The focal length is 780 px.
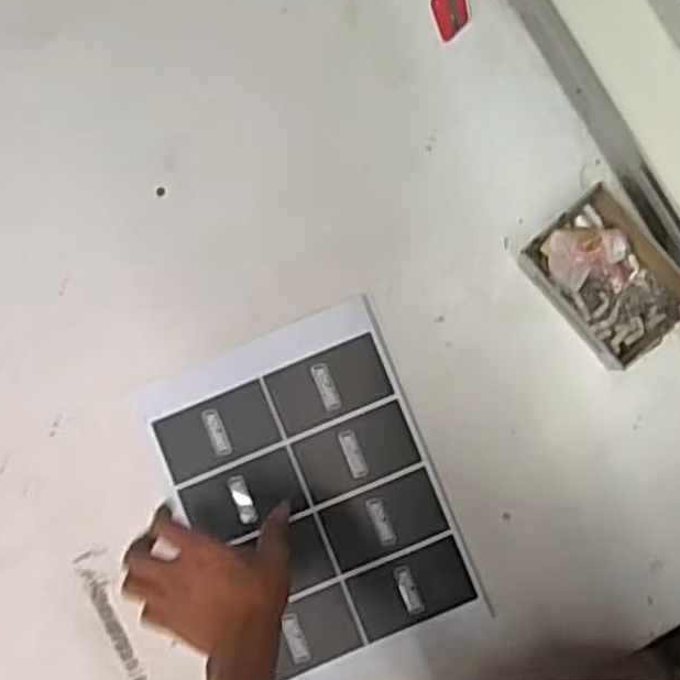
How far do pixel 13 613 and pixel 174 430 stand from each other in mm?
226

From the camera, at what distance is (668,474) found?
698 mm

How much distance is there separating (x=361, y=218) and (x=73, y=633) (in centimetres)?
46.8

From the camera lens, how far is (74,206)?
808 millimetres

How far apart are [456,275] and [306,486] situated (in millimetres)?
242

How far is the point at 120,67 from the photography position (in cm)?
79.9

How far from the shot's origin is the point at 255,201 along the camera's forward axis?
772 mm

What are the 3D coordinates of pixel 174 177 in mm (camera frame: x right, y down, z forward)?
(-151, -160, 792)

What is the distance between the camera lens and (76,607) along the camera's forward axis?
80.6cm

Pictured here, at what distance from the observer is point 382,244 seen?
2.473 feet

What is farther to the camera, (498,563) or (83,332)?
(83,332)

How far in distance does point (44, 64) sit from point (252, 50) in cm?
20.2

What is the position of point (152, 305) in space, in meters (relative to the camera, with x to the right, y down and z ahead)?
(-0.168, -0.037, 0.794)

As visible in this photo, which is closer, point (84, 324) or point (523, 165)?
point (523, 165)

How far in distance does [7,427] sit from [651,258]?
2.055ft

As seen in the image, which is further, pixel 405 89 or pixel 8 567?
pixel 8 567

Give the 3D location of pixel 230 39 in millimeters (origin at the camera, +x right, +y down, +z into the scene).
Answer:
(-100, -296, 780)

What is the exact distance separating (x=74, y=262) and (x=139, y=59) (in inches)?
8.06

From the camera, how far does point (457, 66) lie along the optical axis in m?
0.740

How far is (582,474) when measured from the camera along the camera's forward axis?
0.713 m

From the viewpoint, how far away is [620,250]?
661 mm
